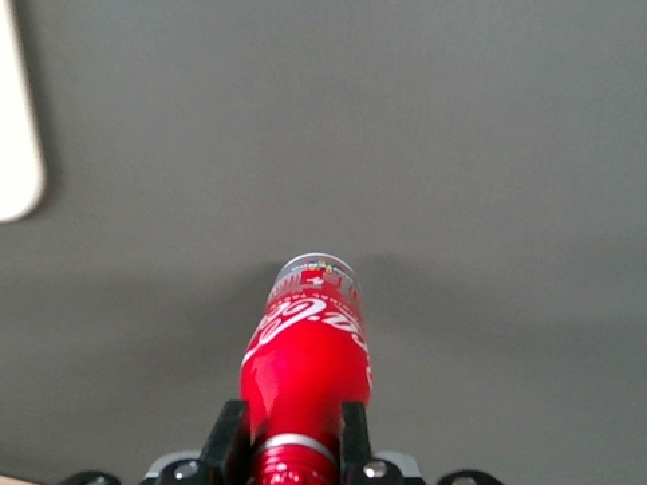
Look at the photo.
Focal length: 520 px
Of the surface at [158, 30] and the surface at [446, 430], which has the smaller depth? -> The surface at [158, 30]
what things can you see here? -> a coca-cola bottle, black gripper fingers, a white rounded object, a grey surface
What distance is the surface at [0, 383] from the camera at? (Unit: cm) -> 37.3 cm
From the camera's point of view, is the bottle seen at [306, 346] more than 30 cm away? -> No
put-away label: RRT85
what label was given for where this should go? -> it should go to RRT85.
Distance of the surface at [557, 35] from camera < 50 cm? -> Yes
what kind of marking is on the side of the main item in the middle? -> white cursive lettering
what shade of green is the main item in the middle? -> it's not green, it's red
